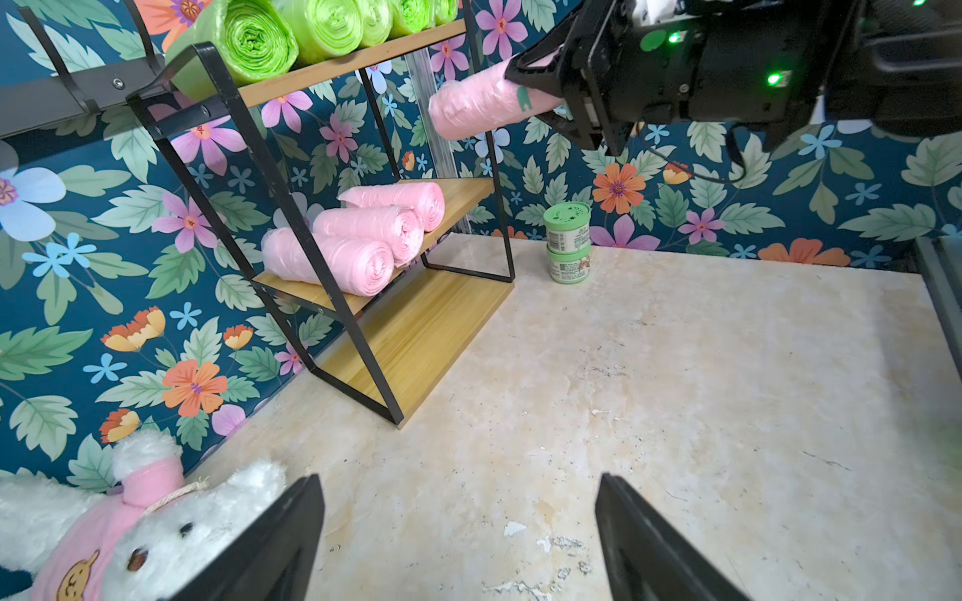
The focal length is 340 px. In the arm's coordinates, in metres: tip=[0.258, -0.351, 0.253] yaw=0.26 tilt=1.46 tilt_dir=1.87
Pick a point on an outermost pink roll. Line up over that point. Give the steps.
Outermost pink roll: pixel (482, 103)
Spot straight below the gripper: below the picture
Offset right in the picture: about 0.031 m
Offset up in the picture: about 0.259 m
Picture right, in the arm's axes = (cos(yaw), sin(yaw)) = (cos(0.26), sin(0.26)) = (0.966, 0.257)
Picture up, in the arm's axes = (-sin(yaw), cos(yaw)) = (-0.257, 0.966)
Move = offset right * picture right + offset up * picture up = 0.031 * (0.966, 0.257) + 0.259 * (-0.257, 0.966) = (-0.037, 0.258) m
Goal = tip + move = (0.258, -0.351) + (-0.037, 0.258) = (0.221, -0.093) m
Length of the move = sqrt((-0.037)^2 + 0.258^2) = 0.261 m
Lined up already (within 0.02 m)? 0.261 >= 0.02, so no
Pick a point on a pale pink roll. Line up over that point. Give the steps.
Pale pink roll: pixel (389, 224)
Spot straight below the gripper: below the picture
Offset right in the picture: about -0.080 m
Offset up in the picture: about 0.264 m
Picture right, in the arm's axes = (cos(yaw), sin(yaw)) = (cos(0.26), sin(0.26)) = (0.966, 0.257)
Picture up, in the arm's axes = (-sin(yaw), cos(yaw)) = (-0.257, 0.966)
Move = offset right * picture right + offset up * picture up = -0.080 * (0.966, 0.257) + 0.264 * (-0.257, 0.966) = (-0.145, 0.234) m
Goal = tip + move = (0.258, -0.351) + (-0.145, 0.234) = (0.113, -0.117) m
Length of the move = sqrt((-0.145)^2 + 0.234^2) = 0.275 m
Lined up already (within 0.02 m)? 0.275 >= 0.02, so no
